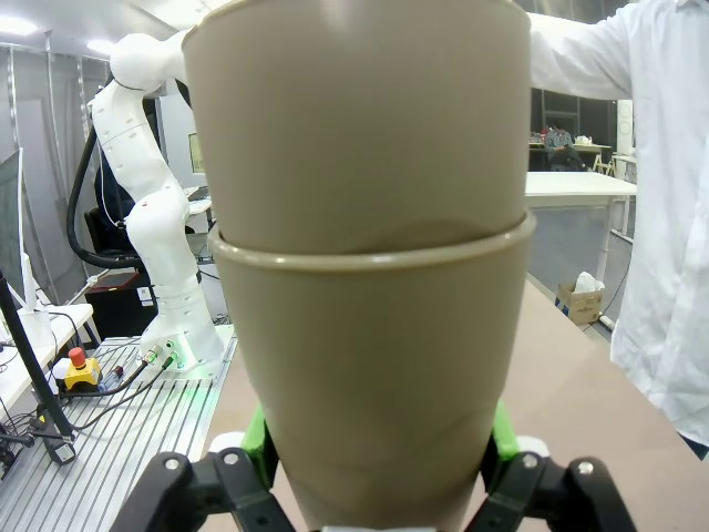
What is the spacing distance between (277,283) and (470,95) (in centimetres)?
4.4

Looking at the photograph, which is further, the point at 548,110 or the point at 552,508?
the point at 548,110

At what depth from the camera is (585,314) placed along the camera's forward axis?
7.269 ft

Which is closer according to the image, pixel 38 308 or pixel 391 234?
pixel 391 234

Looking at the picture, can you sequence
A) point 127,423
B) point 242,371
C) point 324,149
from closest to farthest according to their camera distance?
point 324,149 < point 242,371 < point 127,423

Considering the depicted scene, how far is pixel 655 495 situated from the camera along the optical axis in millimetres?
295

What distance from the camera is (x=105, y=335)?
2.20 meters

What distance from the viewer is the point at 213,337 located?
35.10 inches

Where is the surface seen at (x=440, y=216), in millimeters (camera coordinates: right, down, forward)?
(14, -10, 61)

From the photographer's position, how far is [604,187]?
181.0cm

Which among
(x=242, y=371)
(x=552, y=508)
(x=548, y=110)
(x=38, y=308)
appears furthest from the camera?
(x=548, y=110)

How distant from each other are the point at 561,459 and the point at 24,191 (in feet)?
14.05

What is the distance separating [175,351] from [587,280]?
239.2 centimetres

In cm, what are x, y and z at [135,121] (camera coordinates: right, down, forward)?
(-42.9, -31.4, 65.1)

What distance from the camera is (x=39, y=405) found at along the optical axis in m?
0.68

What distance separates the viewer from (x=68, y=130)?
11.228 feet

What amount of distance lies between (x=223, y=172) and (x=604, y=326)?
2709mm

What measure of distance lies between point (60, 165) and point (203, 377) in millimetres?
4111

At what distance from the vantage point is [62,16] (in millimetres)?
2466

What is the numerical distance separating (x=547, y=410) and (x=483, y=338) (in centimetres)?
47.5

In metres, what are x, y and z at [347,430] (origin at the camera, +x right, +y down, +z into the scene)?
(-0.001, 0.031, 0.079)

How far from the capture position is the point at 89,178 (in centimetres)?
364.5
